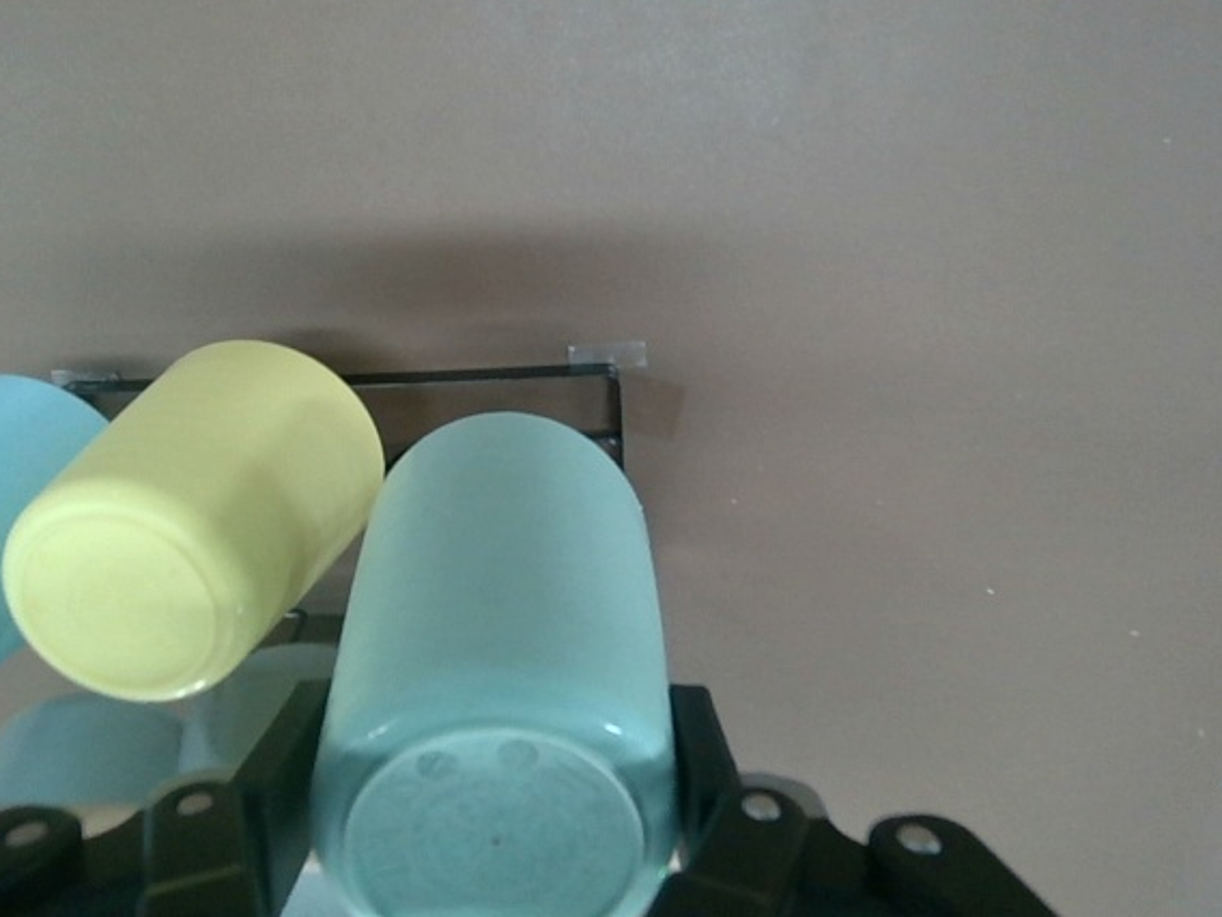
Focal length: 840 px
[request] What's the depth to the mint green cup seen at (493, 631)?
[reply] 13.0 cm
[request] What's the depth to the yellow cup seen at (194, 526)?
[reply] 17.7 cm
[request] I'm curious how long the yellow cup seen at (194, 526) is.
[reply] 9.9 cm
[request] Quick check: width of the yellow cup seen at (194, 526)?
[reply] 6.0 cm
